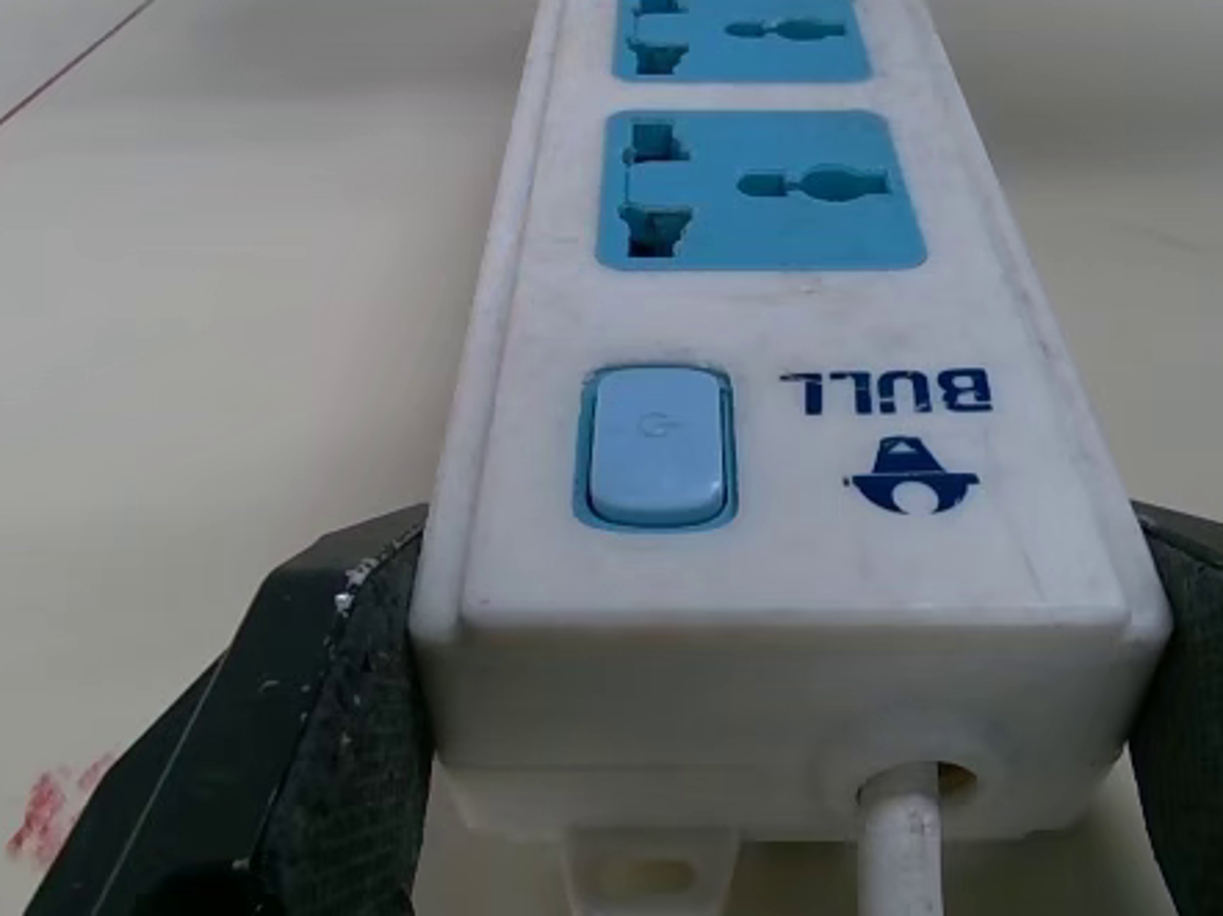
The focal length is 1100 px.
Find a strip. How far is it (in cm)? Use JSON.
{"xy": [748, 283], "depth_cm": 10.4}
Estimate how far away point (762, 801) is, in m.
0.088
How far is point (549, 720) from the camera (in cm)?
8.2
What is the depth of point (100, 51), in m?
0.271
